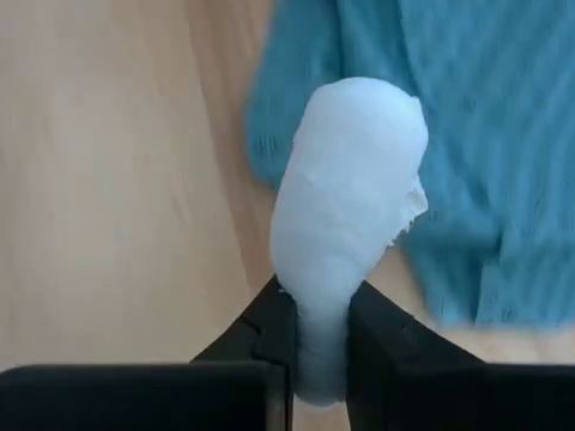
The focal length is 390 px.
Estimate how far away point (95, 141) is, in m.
0.172
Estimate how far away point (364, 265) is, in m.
0.084
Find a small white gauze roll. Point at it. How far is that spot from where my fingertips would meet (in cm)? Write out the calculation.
Where the fingertips would meet: pixel (319, 284), depth ≈ 10.9 cm
Small white gauze roll: pixel (350, 196), depth ≈ 8.0 cm
Forward = object depth − fingertip depth = 8.0 − 10.9 = -2.9 cm
Right of the fingertips ≈ 0.4 cm
Down from the fingertips ≈ -2.3 cm
Straight-line distance = √(forward² + right² + down²) = √((-2.9)² + 0.4² + (-2.3)²) = 3.7 cm
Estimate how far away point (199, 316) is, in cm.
17.0
